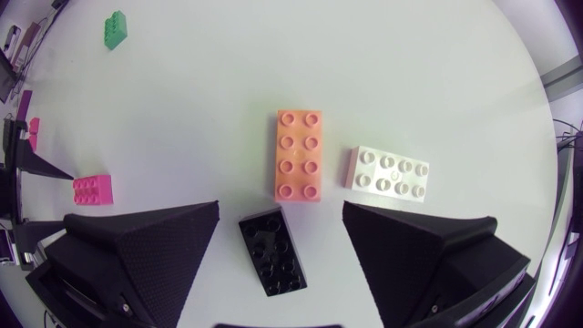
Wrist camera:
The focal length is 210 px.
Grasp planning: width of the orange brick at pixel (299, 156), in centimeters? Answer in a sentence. The span of the orange brick at pixel (299, 156) from edge to edge is 3.1 centimeters.
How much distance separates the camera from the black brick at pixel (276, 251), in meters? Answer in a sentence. The black brick at pixel (276, 251) appears at a camera distance of 0.130 meters.
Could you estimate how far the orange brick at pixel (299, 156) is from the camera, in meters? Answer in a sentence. The estimated depth of the orange brick at pixel (299, 156) from the camera is 0.138 meters.
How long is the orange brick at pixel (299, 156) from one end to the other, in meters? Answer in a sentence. The estimated length of the orange brick at pixel (299, 156) is 0.062 meters.
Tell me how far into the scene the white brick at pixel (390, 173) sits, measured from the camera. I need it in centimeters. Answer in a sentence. The camera is separated from the white brick at pixel (390, 173) by 13.3 centimeters.
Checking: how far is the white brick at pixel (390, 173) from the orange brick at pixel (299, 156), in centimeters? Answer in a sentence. From the white brick at pixel (390, 173) to the orange brick at pixel (299, 156) it is 6.7 centimeters.
